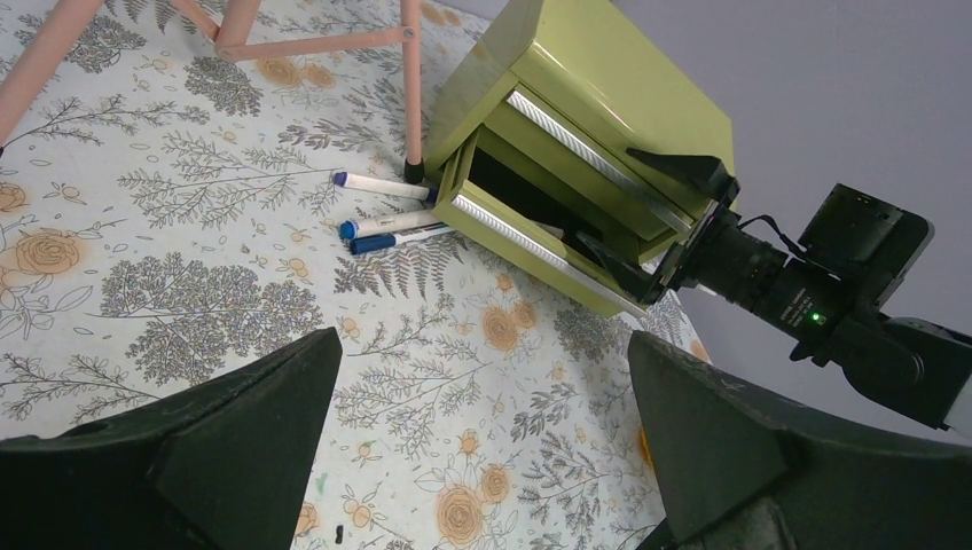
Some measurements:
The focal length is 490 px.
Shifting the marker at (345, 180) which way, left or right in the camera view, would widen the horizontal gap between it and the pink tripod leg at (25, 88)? right
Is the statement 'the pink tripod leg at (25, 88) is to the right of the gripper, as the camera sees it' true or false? false
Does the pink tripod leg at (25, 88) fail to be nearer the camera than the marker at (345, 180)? no
